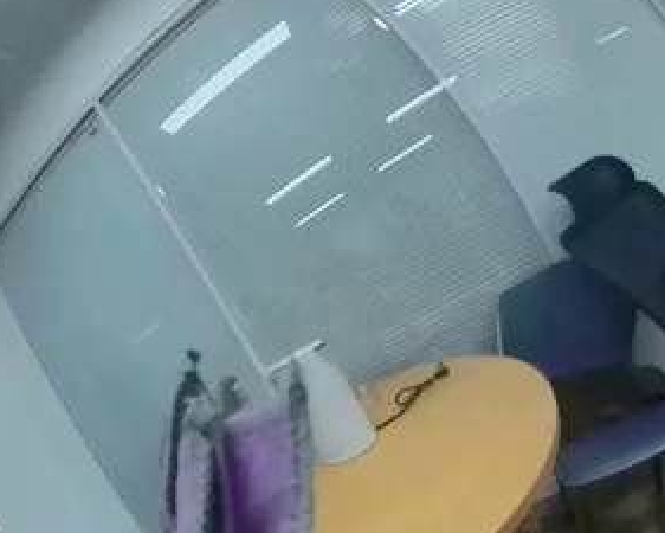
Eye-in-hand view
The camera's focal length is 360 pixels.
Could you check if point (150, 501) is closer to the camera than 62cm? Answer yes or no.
no
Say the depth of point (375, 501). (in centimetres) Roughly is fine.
roughly 53cm
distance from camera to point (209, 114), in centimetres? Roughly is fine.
roughly 135cm
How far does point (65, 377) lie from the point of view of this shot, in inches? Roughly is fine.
roughly 55in
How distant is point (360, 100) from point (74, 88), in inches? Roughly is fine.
roughly 51in
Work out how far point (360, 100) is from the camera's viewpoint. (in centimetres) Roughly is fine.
roughly 129cm
